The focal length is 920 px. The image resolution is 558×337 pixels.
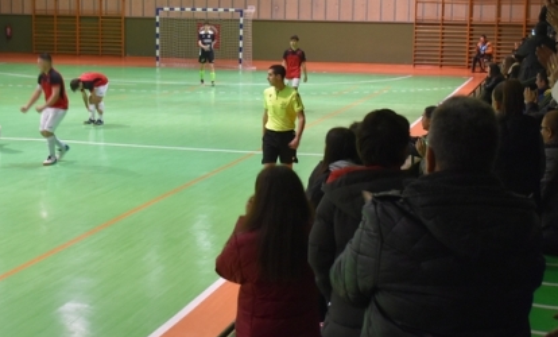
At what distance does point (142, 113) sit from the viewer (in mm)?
22150

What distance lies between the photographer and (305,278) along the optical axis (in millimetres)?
4558

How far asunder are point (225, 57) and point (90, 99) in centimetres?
2117

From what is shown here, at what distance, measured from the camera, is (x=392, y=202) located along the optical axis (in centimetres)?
312

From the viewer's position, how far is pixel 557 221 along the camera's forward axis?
766 cm

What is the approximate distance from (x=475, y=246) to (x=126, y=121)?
18.1m

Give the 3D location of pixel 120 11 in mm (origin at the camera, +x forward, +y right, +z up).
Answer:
(41929, -7194, 7135)

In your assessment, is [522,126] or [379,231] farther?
[522,126]

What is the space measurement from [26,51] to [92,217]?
3364 cm

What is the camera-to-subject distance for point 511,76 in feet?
43.2

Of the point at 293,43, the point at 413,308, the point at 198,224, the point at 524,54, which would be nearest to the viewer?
the point at 413,308

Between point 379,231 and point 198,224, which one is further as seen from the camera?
point 198,224

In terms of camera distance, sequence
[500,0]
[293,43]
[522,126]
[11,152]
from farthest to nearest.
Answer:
[500,0]
[293,43]
[11,152]
[522,126]

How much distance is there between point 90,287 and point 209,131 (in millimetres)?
10674

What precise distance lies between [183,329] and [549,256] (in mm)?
3097

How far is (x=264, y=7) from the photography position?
133 feet

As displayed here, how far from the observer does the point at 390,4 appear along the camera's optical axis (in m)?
38.9

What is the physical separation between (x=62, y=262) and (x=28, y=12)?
35.6m

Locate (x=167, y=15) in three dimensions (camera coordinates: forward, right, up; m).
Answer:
(41.52, -5.01, 6.89)

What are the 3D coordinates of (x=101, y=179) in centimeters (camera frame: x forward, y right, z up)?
(1415, -271, -17)

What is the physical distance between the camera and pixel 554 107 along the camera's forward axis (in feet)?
29.3

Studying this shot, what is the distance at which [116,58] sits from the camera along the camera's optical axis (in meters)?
41.1
